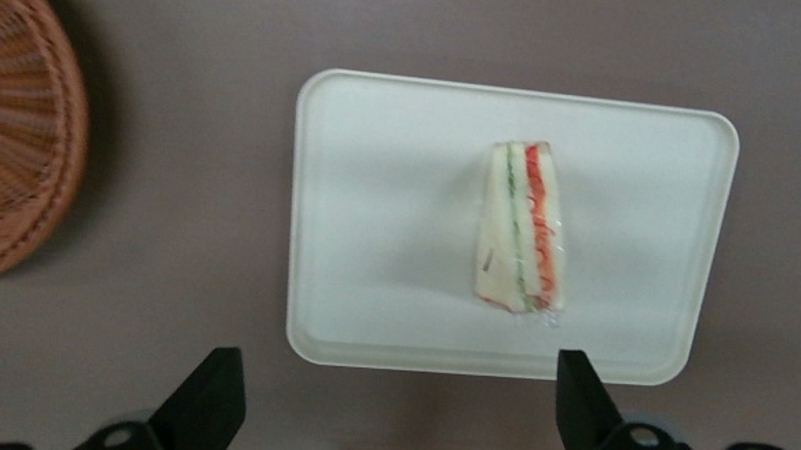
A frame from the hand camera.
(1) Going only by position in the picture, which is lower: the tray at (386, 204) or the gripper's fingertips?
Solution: The gripper's fingertips are lower in the picture.
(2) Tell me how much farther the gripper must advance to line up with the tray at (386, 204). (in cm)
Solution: Around 30.4 cm to go.
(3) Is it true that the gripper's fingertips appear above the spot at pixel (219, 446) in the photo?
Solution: Yes.
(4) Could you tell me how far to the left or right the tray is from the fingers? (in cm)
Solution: Close to 3.7 cm to the left.
